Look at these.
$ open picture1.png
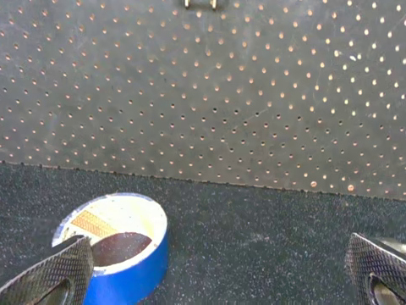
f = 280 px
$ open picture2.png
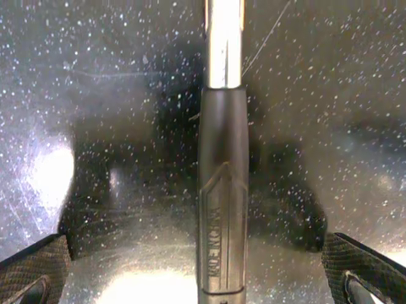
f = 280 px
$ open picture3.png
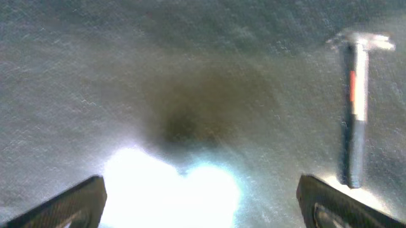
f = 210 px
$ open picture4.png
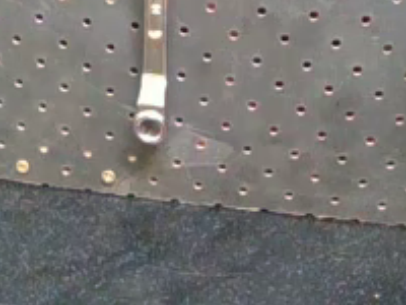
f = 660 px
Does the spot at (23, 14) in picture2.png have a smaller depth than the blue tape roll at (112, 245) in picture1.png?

yep

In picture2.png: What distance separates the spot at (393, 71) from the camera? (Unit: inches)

3.4

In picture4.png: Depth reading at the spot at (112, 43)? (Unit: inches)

13.6

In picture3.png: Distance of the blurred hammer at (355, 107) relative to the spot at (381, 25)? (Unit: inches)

4.3

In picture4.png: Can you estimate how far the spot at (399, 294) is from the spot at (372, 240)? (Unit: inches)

1.6

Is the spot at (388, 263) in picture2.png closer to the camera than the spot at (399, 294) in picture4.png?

yep

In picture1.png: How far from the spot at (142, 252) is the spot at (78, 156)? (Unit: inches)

8.5

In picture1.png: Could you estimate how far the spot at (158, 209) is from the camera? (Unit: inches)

10.1

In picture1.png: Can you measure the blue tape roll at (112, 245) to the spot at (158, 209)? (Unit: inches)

2.7

